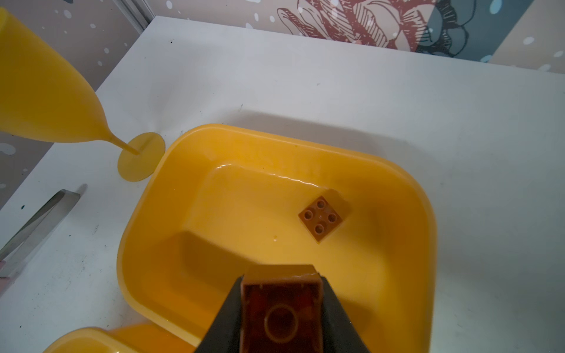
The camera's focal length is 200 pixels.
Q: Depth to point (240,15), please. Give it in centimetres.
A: ~35.6 centimetres
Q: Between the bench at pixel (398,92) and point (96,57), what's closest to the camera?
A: The bench at pixel (398,92)
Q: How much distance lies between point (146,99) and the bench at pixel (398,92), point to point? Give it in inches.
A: ~15.3 inches
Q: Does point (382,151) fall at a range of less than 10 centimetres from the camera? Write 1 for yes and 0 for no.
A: 0
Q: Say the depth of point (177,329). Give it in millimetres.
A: ~143 millimetres
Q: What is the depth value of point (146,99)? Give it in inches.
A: ~13.1 inches
